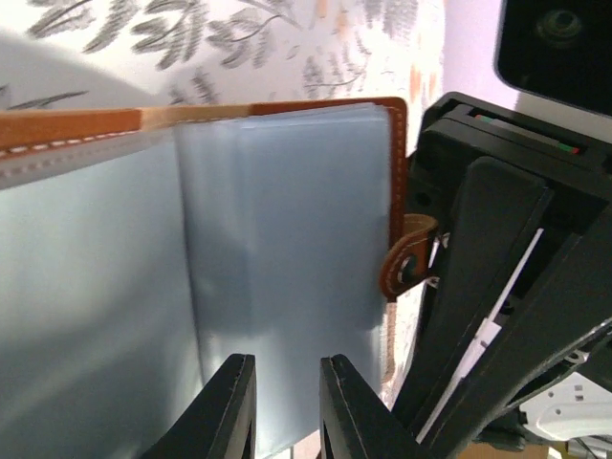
how far away is pixel (x=542, y=302) from the camera in this shot
A: 9.6 cm B: 16.1 cm
-> A
Pixel (x=551, y=72): more than 6 cm from the lens or not?
A: No B: Yes
-> B
Along the optical axis, what's the offset from pixel (x=146, y=139) to pixel (x=556, y=163)?
A: 6.5 cm B: 3.1 cm
-> B
